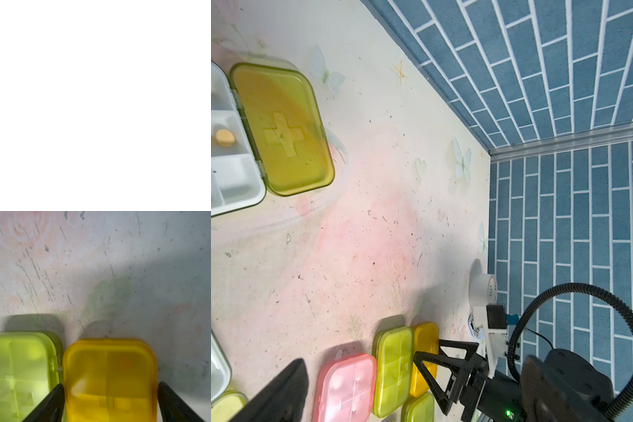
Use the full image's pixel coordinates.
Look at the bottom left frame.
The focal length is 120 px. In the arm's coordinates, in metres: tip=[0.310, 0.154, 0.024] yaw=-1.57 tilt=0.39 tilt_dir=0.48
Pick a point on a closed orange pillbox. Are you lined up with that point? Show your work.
Closed orange pillbox: pixel (109, 375)
Spot straight below the gripper: (108, 387)
Error right in the image ≈ 0.002 m
Error up in the image ≈ 0.015 m
Image right, in the arm's axes = (cos(yaw), sin(yaw)) = (cos(-1.57), sin(-1.57)) = (0.001, -1.000)
Image up, in the arm's axes = (-sin(yaw), cos(yaw)) = (1.000, 0.001)
Move = error right × image right + error up × image up = 0.002 × (0.001, -1.000) + 0.015 × (1.000, 0.001) = (0.015, -0.002) m
New position = tip + move = (0.310, 0.154) + (0.015, -0.002) = (0.325, 0.152) m
Distance to move = √(0.015² + (-0.002)²) = 0.015 m
Lined up (within 0.02 m)? 0.015 < 0.02, so yes
